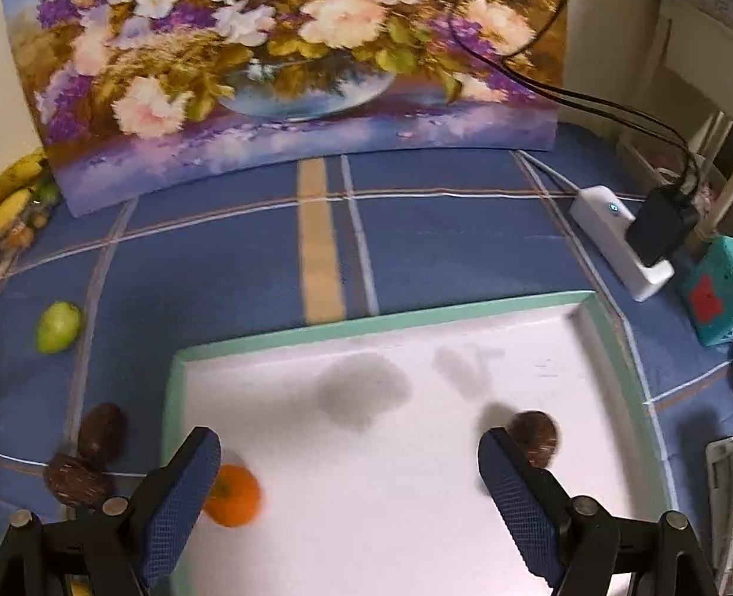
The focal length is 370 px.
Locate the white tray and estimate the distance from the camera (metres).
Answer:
[633,401], 0.187 metres

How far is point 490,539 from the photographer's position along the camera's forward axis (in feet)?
0.54

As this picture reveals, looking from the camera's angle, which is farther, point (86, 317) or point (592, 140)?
point (592, 140)

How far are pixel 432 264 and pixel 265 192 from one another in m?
0.17

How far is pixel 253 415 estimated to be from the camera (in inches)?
8.17

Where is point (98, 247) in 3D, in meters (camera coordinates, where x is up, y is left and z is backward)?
(0.059, 0.273, -0.297)

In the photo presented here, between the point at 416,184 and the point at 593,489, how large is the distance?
0.949 ft

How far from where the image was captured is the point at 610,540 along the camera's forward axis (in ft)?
0.17

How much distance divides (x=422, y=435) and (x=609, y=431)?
13.6 centimetres

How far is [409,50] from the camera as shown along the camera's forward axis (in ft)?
0.94

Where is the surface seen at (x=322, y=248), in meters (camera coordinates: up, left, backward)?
(0.038, 0.034, -0.276)

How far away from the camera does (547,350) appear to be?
0.761 ft

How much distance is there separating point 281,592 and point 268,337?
152 millimetres

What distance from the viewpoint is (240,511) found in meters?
0.15

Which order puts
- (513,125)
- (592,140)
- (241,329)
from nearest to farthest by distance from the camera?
(241,329)
(513,125)
(592,140)

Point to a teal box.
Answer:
[725,291]

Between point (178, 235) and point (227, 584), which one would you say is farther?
point (178, 235)

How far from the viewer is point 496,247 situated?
285mm

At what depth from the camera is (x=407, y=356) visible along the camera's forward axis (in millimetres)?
230

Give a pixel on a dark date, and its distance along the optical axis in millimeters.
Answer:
(535, 436), 171 millimeters
